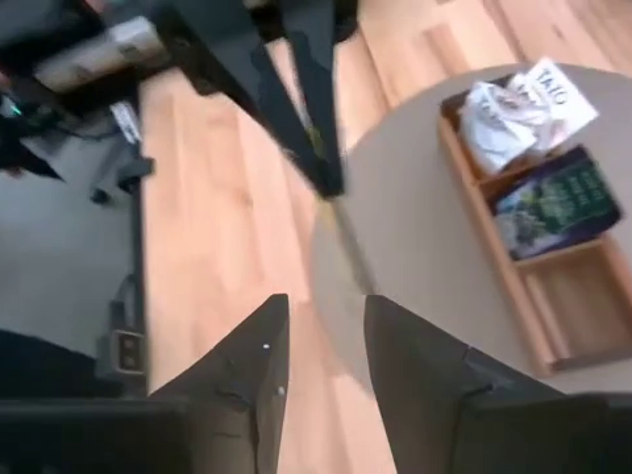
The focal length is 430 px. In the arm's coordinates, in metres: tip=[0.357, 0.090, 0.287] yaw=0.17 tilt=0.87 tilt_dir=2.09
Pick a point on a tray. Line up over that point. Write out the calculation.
Tray: at (590, 306)
Spot straight below the gripper: (436, 402)
Gap right in the image ≈ 0.127 m
Gap up in the image ≈ 0.067 m
Image right, in the arm's axes = (cos(yaw), sin(yaw)) = (cos(0.17), sin(0.17)) = (0.986, 0.169)
Image up, in the arm's axes = (-sin(yaw), cos(yaw)) = (-0.169, 0.986)
Move = gap right × image right + gap up × image up = 0.127 × (0.986, 0.169) + 0.067 × (-0.169, 0.986) = (0.114, 0.088) m
New position = tip + move = (0.357, 0.090) + (0.114, 0.088) = (0.471, 0.178) m
Length of the move = √(0.114² + 0.088²) = 0.144 m
Lined up already (within 0.02 m)? 0.144 ≥ 0.02, so no
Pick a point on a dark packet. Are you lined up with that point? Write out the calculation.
Dark packet: at (557, 198)
Spot straight below the gripper: (436, 402)
Gap right in the image ≈ 0.114 m
Gap up in the image ≈ 0.140 m
Image right, in the arm's axes = (cos(yaw), sin(yaw)) = (cos(0.17), sin(0.17)) = (0.986, 0.169)
Image up, in the arm's axes = (-sin(yaw), cos(yaw)) = (-0.169, 0.986)
Move = gap right × image right + gap up × image up = 0.114 × (0.986, 0.169) + 0.140 × (-0.169, 0.986) = (0.089, 0.157) m
New position = tip + move = (0.357, 0.090) + (0.089, 0.157) = (0.446, 0.247) m
Length of the move = √(0.089² + 0.157²) = 0.180 m
Lined up (within 0.02 m)? 0.180 ≥ 0.02, so no
